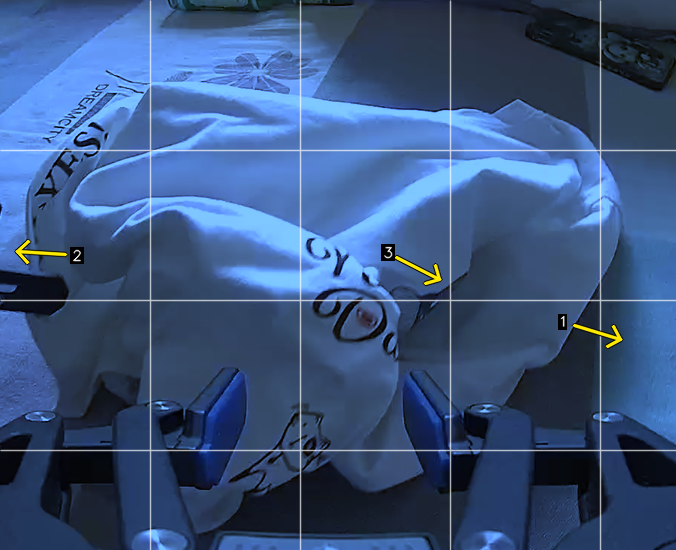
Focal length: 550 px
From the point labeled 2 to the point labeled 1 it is 41.6 centimetres.
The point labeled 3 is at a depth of 24.8 centimetres.
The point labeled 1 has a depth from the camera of 28.5 centimetres.
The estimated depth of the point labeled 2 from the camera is 37.4 centimetres.
